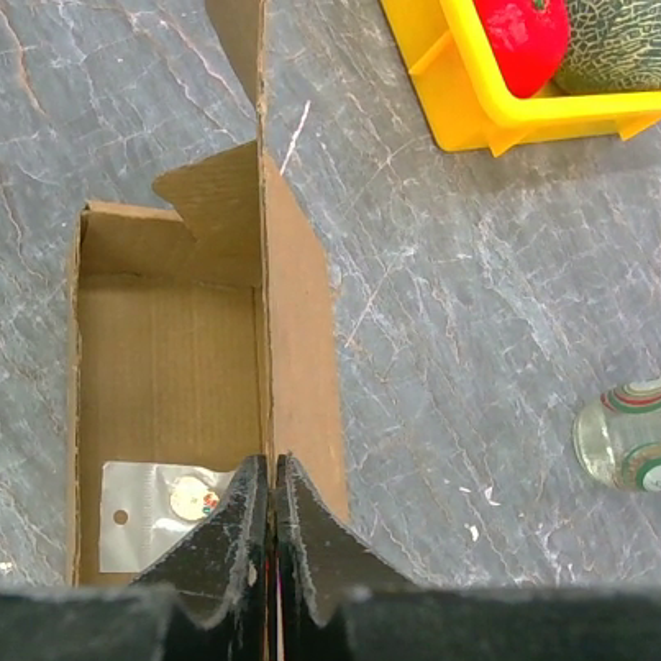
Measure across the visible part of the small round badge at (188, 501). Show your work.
Physical size ≈ 1.7 cm
Edge pixels: (177, 515), (204, 484)
Apparent size = √((204 − 177)² + (515 − 484)²) = 41 px
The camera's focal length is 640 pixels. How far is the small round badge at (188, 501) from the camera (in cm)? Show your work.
Distance = focal length × physical size ÷ apparent size = 640 × 1.7 ÷ 41 = 26.5 cm
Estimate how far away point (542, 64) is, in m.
0.37
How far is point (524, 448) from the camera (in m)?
0.38
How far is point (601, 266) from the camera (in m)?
0.45
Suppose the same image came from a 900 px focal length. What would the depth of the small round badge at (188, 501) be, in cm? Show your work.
Distance = focal length × physical size ÷ apparent size = 900 × 1.7 ÷ 41 = 37.3 cm
